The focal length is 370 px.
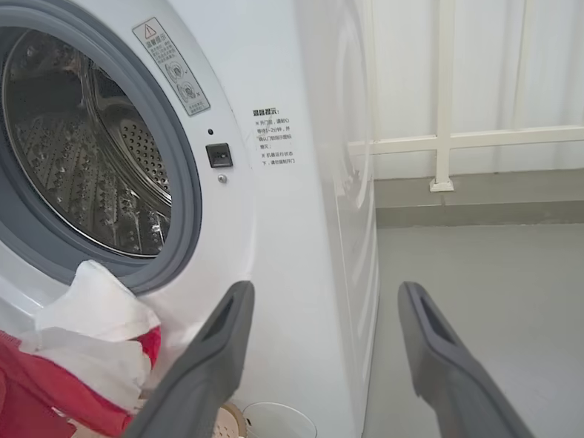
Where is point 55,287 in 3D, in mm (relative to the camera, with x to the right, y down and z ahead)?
(-338, 98, 527)

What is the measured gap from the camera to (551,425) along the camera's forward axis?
0.51m

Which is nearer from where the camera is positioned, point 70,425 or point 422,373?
point 422,373

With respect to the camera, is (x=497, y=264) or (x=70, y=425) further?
(x=497, y=264)

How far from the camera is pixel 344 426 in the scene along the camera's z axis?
18.64 inches

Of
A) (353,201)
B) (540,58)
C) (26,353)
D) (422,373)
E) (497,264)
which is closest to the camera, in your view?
(422,373)

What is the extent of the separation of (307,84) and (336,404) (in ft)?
1.26

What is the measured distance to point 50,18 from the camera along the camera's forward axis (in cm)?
35.2

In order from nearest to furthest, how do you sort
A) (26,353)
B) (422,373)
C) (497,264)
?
(422,373) → (26,353) → (497,264)

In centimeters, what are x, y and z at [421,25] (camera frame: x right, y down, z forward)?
(39.0, -58.1, 114.0)

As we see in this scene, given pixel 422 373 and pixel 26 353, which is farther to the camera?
pixel 26 353

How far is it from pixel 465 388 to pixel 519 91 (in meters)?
1.31

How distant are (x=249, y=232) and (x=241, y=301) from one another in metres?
0.29

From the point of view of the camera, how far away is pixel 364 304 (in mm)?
590

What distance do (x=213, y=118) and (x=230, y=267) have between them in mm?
163

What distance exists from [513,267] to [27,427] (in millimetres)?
992

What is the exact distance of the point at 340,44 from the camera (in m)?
0.41

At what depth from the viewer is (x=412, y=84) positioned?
47.65 inches

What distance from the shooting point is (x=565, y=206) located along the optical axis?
3.355 feet

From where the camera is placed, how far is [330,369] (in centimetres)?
42.8

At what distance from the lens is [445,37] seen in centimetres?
107.5

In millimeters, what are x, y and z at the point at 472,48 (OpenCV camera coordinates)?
(552, -521, 1138)

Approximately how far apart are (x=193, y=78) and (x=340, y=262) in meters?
0.23
